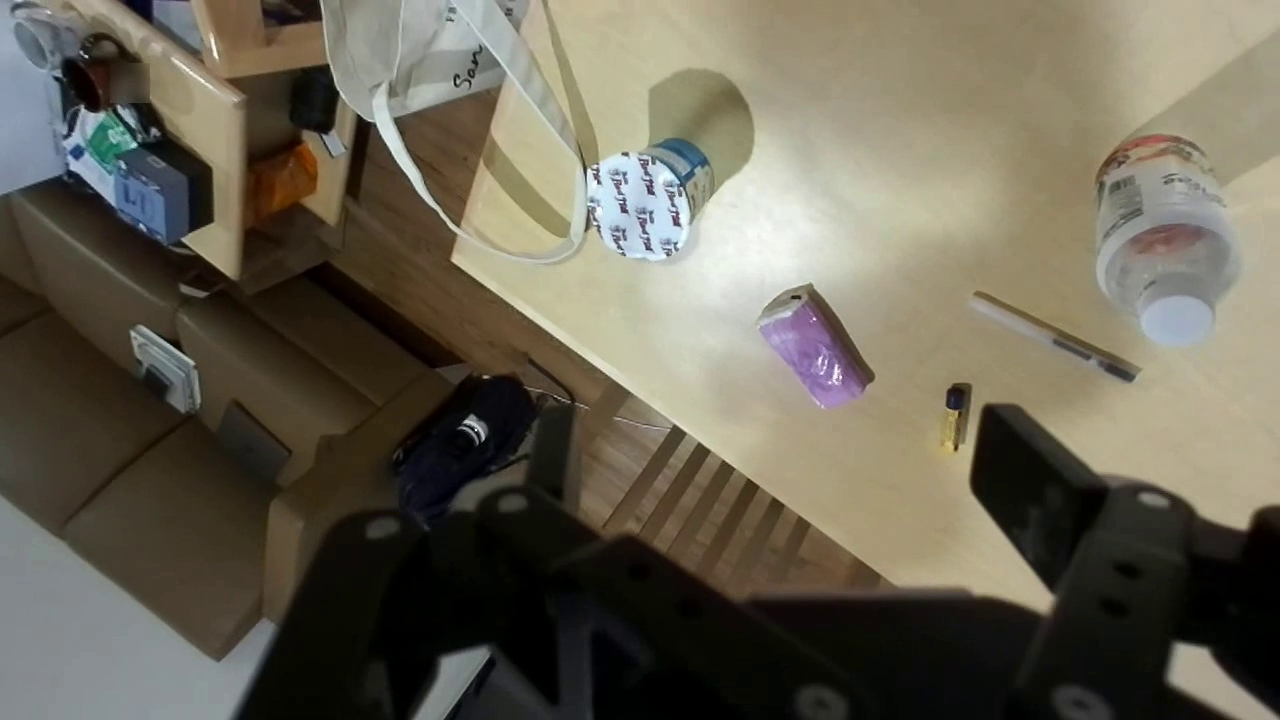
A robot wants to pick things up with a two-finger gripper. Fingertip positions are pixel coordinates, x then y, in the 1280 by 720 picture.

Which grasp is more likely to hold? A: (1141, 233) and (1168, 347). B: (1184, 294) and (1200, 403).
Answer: A

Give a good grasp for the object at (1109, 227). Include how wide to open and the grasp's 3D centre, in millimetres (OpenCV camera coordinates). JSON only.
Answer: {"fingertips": [[1099, 325], [1255, 298]], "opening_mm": 68, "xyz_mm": [281, -26, 390]}

